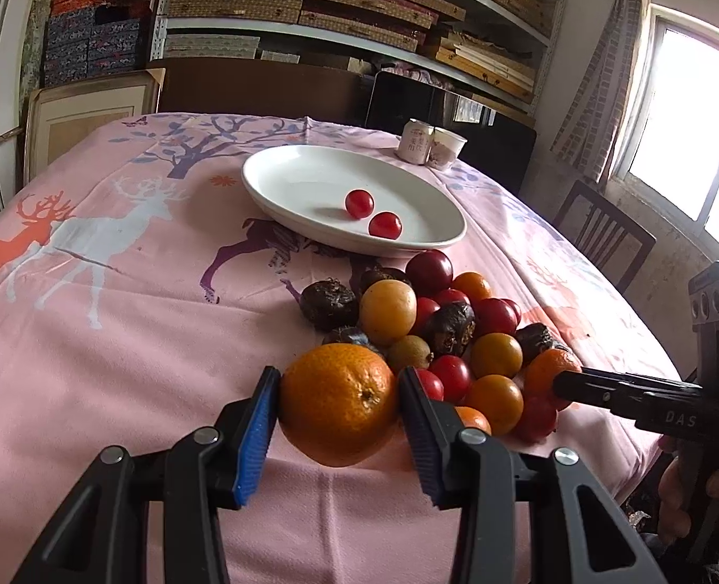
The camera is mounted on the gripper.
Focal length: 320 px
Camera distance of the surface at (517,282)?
0.345 m.
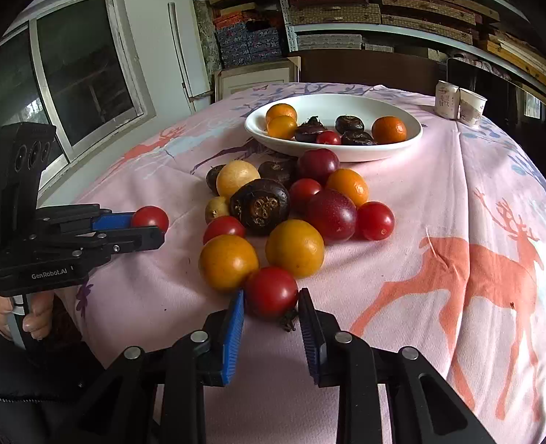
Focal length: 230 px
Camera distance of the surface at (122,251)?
0.132 m.
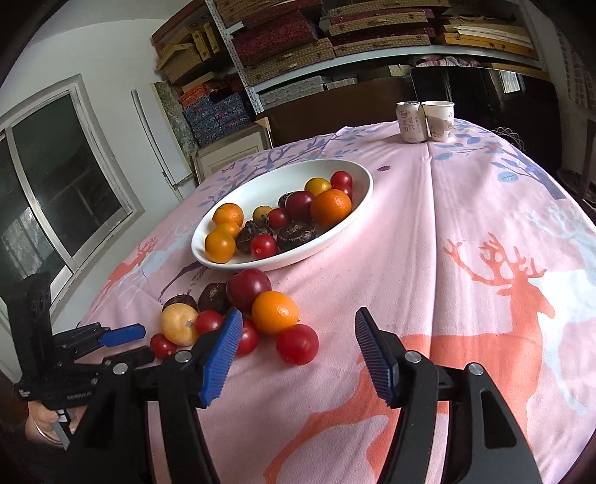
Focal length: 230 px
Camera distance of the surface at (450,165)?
0.285 m.
